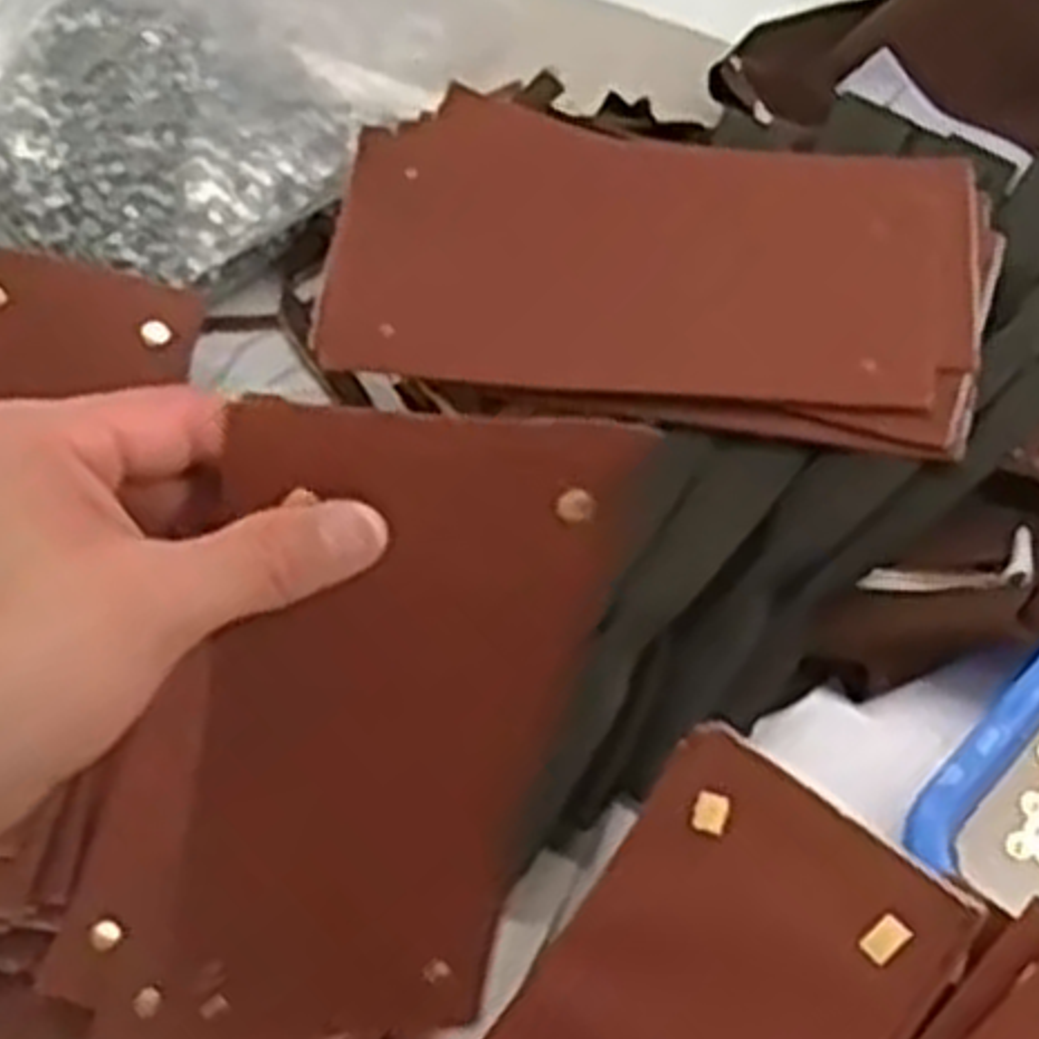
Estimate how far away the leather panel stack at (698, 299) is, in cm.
72.5
